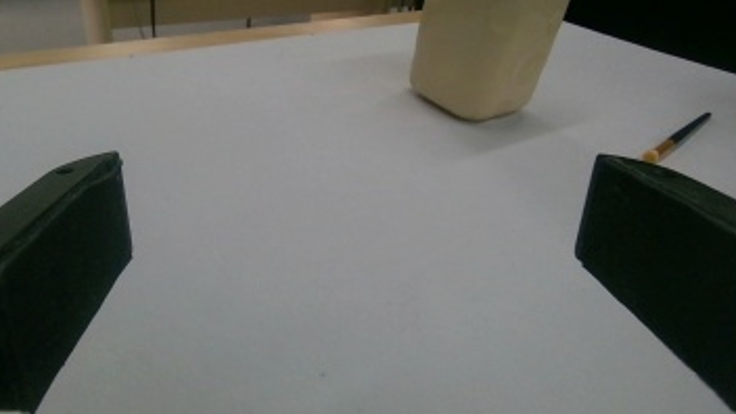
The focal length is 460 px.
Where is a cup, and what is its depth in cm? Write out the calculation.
Location: (492, 30)
Edges: (420, 21), (548, 53)
Size in pixels = √((548 - 420)² + (53 - 21)²) = 132 px
True size ≈ 9.9 cm
Distance from the camera = focal length × true size / size in pixels = 460 × 9.9 / 132 = 34.5 cm
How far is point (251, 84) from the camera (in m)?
0.392
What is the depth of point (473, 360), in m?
0.187
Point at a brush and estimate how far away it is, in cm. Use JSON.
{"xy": [678, 134], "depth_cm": 36.3}
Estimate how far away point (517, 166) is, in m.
0.315
